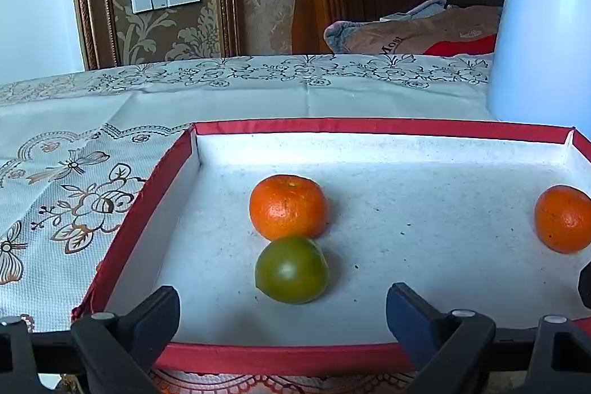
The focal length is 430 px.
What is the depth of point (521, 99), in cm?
36.7
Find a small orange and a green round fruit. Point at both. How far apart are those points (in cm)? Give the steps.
Small orange: at (566, 217), depth ~ 20.3 cm
Green round fruit: at (292, 270), depth ~ 18.9 cm
Offset across the image ~ 15.9 cm
Depth offset = 20.3 - 18.9 = 1.4 cm
Total distance = sqrt(offset across the image**2 + depth offset**2) = sqrt(15.9**2 + 1.4**2) = 16.0 cm
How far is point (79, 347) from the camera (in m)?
0.082
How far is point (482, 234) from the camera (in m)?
0.238
